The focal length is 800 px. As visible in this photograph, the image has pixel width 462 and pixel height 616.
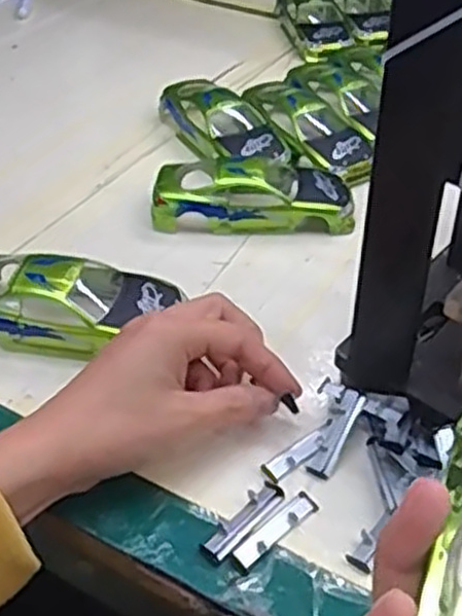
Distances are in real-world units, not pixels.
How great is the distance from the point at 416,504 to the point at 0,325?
0.292 m

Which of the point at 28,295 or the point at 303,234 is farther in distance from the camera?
the point at 303,234

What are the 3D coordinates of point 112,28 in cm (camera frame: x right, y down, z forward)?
(-12.1, -28.5, 80.2)

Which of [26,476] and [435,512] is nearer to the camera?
[435,512]

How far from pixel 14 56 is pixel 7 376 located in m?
0.423

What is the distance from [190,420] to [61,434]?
2.26 inches

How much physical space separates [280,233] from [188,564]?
0.230 metres

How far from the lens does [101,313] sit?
429 millimetres

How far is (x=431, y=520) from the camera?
0.618 ft

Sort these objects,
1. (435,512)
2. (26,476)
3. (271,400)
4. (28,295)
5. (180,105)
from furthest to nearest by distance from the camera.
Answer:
(180,105)
(28,295)
(271,400)
(26,476)
(435,512)

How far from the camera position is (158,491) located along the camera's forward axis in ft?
1.210

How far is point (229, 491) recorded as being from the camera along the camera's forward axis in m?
0.368

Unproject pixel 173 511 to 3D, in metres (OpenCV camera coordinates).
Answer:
(-0.025, 0.088, 0.361)

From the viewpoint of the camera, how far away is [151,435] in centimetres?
35.2

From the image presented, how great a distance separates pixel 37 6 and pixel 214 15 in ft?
0.595

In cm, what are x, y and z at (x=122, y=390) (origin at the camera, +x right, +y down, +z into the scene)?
(-4.6, 3.4, 34.7)

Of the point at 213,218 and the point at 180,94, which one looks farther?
the point at 180,94

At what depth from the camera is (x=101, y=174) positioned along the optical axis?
563 millimetres

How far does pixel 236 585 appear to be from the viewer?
1.095 ft

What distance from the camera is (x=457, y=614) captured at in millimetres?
211

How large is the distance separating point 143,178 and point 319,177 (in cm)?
12.8

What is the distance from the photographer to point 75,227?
522 millimetres

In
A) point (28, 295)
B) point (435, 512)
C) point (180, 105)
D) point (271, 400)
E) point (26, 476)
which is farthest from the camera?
point (180, 105)
